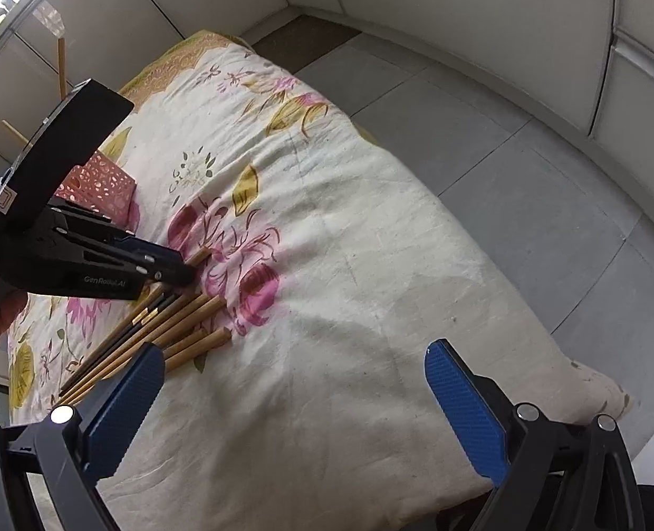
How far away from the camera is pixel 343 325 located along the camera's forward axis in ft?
0.575

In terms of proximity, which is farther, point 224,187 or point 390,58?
point 390,58

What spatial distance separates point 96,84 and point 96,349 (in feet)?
0.794

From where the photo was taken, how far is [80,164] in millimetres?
113

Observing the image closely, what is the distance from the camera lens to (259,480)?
6.03 inches

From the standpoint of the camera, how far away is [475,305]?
152 millimetres

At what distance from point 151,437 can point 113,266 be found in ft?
0.450

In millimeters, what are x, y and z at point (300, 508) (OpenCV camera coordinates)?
(-10, 131, 139)

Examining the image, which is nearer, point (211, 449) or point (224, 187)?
point (211, 449)

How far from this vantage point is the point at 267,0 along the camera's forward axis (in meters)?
0.897

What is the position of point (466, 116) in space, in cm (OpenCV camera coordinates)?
(29.8, -30.5, 58.4)

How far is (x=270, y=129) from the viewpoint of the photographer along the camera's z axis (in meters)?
0.267

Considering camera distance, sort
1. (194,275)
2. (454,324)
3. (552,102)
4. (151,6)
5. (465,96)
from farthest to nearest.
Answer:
(151,6) → (465,96) → (552,102) → (194,275) → (454,324)

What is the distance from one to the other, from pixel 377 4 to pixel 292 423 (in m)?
0.855

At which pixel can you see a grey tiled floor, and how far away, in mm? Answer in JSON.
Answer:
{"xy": [538, 202], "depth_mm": 468}

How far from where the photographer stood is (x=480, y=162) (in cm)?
53.4

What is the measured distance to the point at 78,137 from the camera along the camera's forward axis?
0.349 feet

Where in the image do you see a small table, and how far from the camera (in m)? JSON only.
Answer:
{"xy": [354, 276], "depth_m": 0.185}

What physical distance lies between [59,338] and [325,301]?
1.076ft
